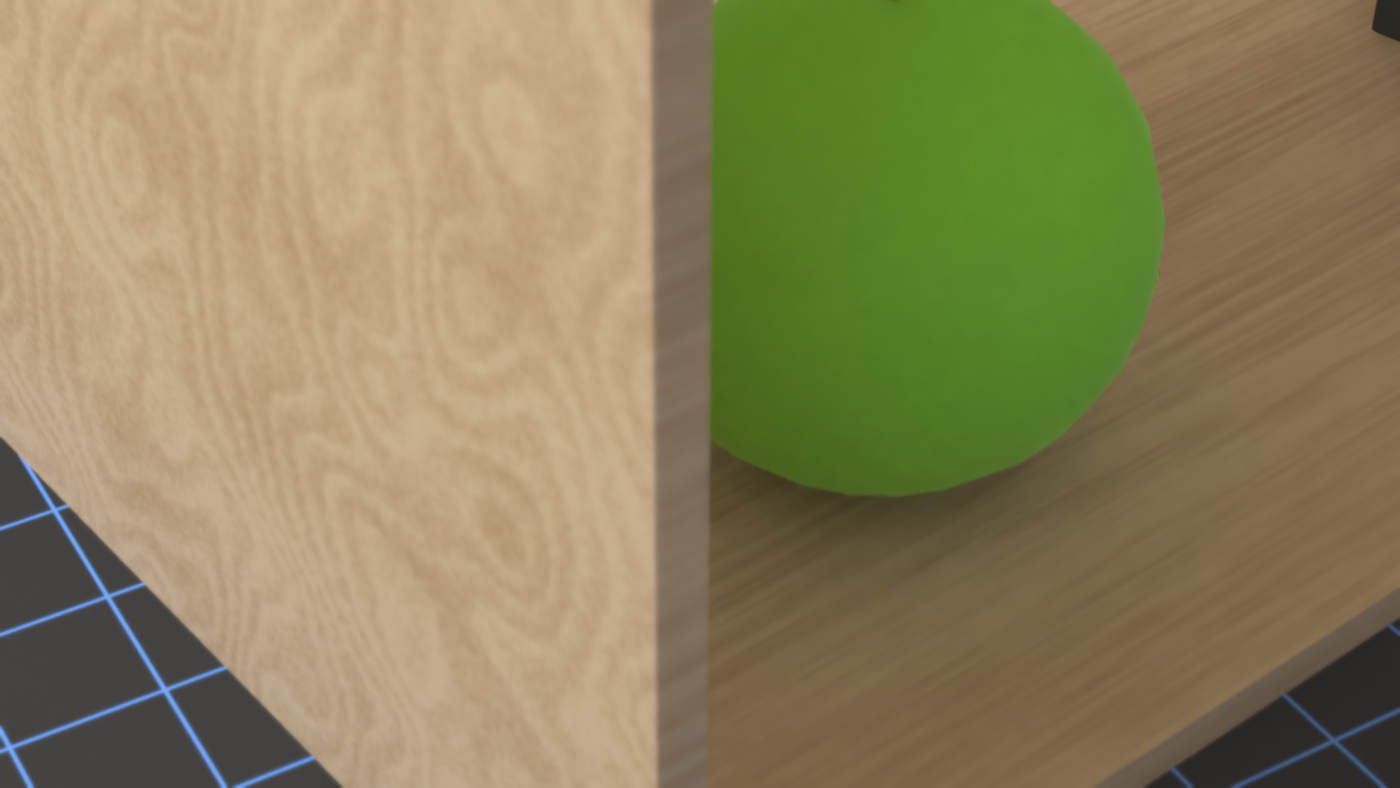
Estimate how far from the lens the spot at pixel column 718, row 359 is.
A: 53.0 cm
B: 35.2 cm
B
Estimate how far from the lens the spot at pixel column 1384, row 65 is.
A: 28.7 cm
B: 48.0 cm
B
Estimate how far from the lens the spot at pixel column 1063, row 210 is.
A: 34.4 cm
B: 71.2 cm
A
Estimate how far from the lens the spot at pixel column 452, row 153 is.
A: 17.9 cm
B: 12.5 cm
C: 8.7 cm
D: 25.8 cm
D
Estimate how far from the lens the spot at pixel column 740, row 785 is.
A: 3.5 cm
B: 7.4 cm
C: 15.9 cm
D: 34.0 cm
D
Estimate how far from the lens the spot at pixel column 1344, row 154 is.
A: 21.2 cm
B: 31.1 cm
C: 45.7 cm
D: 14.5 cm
C
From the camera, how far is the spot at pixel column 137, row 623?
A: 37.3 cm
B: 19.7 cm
A
